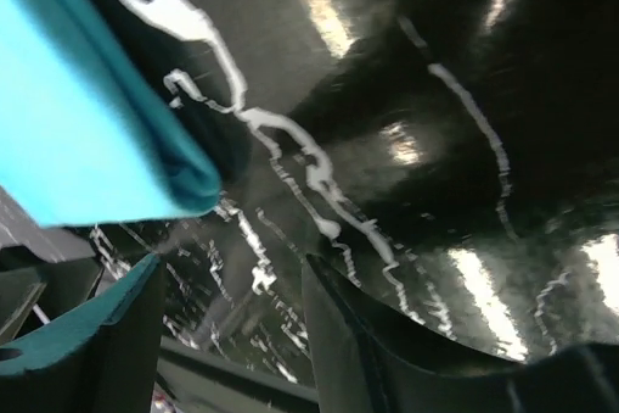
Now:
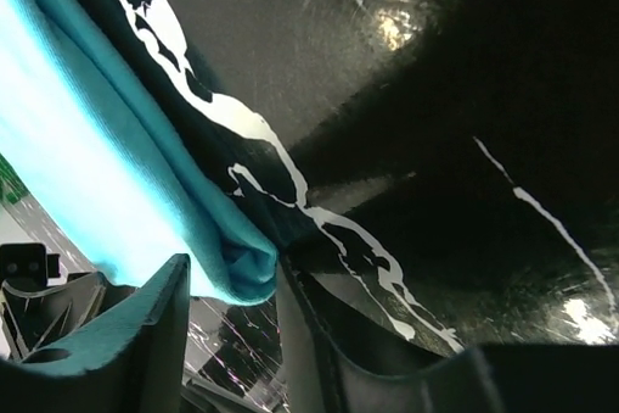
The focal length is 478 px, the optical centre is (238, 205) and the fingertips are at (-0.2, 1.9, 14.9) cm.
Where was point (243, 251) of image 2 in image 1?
[185, 165]
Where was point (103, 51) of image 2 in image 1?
out of view
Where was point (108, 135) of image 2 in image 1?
[44, 33]
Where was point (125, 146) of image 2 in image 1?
[63, 45]
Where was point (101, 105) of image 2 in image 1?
[35, 1]
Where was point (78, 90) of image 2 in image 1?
out of view
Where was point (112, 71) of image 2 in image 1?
out of view
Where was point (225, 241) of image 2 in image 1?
[167, 157]
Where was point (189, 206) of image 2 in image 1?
[131, 116]
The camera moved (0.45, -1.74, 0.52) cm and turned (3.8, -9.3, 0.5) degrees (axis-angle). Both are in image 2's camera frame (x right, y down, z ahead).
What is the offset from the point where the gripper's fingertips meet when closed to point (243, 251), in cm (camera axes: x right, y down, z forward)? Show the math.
Match in image 1: (185, 165)
Lens distortion: small
Corrected for the turn = (185, 165) rotated by (-3.8, 9.3, -0.5) degrees = (263, 197)
Disparity in y = 197 - 251 = -54 px
Pixels from centre = 197 - 205 = -8 px
Depth = (focal length × move down - pixels from centre × move ahead) / disparity = (478 × (-1.74) - (-8) × 0.52) / (-54) = (-831.72 - (-4.16)) / (-54) = -827.56 / (-54) = 15.3 cm
Right of the camera = (x - centre x) × depth / focal length = (243 - 238) × 15.3 / 478 = 0.2 cm
Down from the camera = (y - centre y) × depth / focal length = (251 - 205) × 15.3 / 478 = 1.5 cm
From the fingertips = (right, down, depth) - fingertips = (0.2, 1.5, 15.3) - (-0.2, 1.9, 14.9) = (0.4, -0.4, 0.4) cm
Between the fingers? maybe
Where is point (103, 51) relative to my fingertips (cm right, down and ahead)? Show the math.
Match in image 1: out of view, so can't triangulate
Estimated depth ≈ 13.2 cm
Right of the camera = (x - centre x) × depth / focal length = (103 - 238) × 13.2 / 478 = -3.7 cm
Down from the camera = (y - centre y) × depth / focal length = (51 - 205) × 13.2 / 478 = -4.3 cm
From the fingertips = (right, down, depth) - fingertips = (-3.7, -4.3, 13.2) - (-0.2, 1.9, 14.9) = (-3.5, -6.2, -1.7) cm
Between the fingers? no
